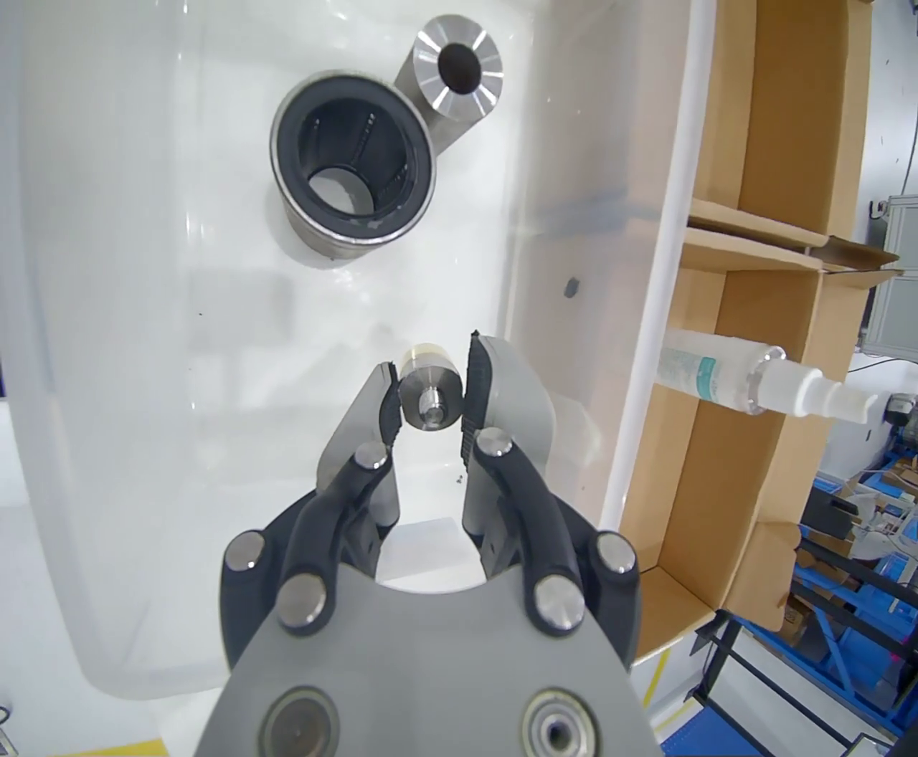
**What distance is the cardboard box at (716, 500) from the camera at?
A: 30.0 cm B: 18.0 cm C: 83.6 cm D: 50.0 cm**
A

